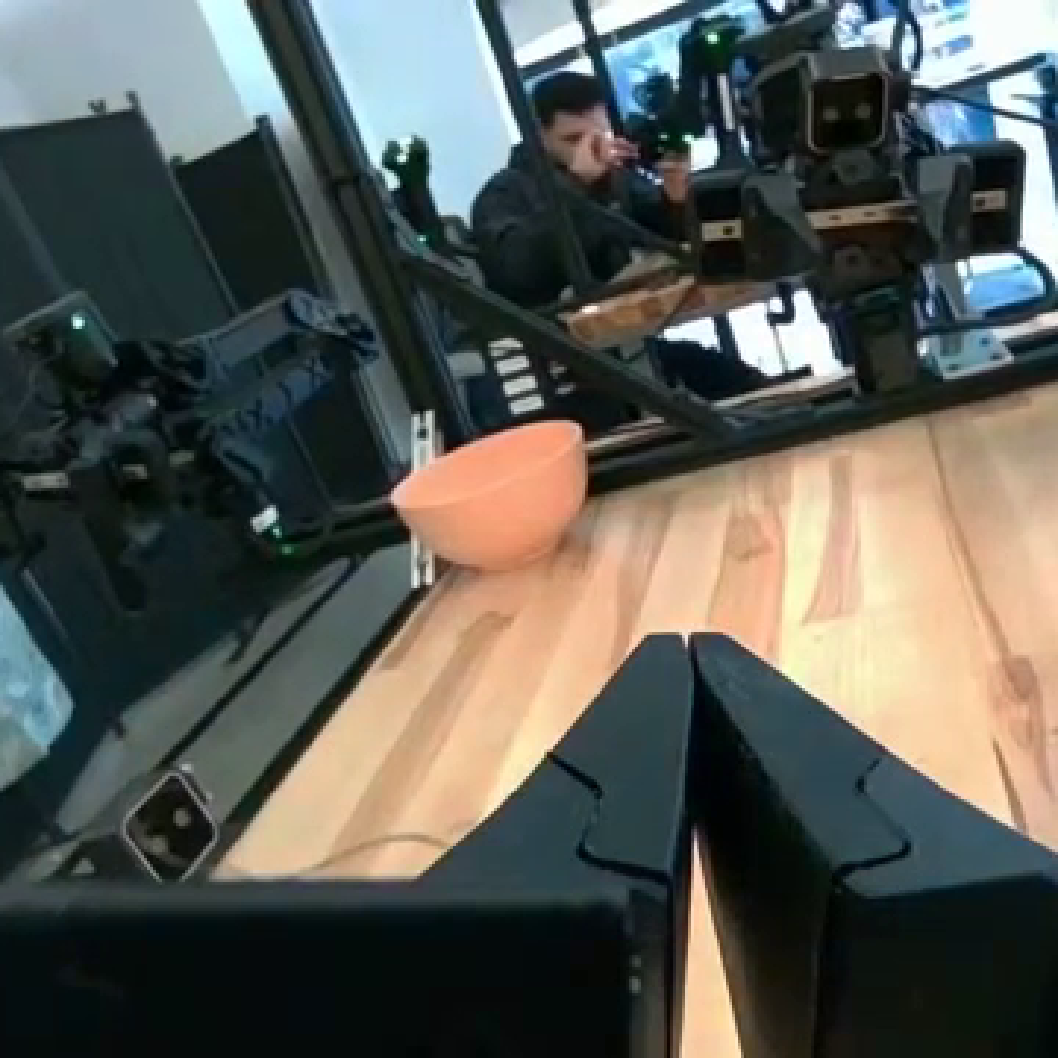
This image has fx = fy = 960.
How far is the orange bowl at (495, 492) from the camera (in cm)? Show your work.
True size ≈ 12.9 cm
Edge pixels: (415, 538), (587, 469)
Apparent size = sqrt((587 - 415)^2 + (538 - 469)^2) = 185 px
Depth = focal length * true size / apparent size = 960 * 12.9 / 185 = 66.9 cm
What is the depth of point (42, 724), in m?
2.540
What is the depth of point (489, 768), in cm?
46.6
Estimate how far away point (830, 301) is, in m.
0.696
